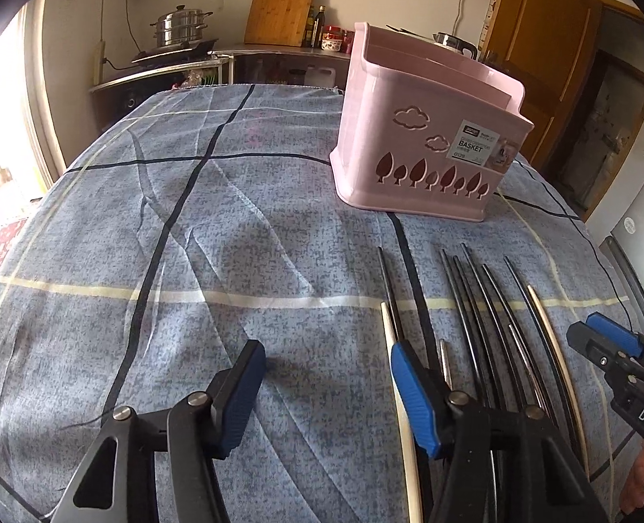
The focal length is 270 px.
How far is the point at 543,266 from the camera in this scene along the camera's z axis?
0.646 ft

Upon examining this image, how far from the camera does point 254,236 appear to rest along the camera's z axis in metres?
0.170

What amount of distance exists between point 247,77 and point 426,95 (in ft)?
4.648

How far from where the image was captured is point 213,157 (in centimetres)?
23.2

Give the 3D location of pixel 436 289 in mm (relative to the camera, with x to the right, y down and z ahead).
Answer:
(73, 17, 162)

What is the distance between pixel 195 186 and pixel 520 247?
0.966 ft

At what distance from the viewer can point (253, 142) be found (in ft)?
0.841

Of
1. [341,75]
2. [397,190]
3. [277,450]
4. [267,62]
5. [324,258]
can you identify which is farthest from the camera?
[341,75]

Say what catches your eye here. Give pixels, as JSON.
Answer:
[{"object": "steel steamer pot", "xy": [180, 26]}]

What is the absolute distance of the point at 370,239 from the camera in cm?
18.6

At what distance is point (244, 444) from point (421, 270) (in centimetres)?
14.5

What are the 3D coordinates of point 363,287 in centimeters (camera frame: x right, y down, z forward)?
(2.4, 1.5, 15.6)

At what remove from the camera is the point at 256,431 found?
98 mm

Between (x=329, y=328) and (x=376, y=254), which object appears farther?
(x=376, y=254)

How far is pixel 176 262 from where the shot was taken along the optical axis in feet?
0.489

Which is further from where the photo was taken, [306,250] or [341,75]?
[341,75]

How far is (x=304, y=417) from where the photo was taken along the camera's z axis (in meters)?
0.106

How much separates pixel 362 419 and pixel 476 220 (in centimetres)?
20.5
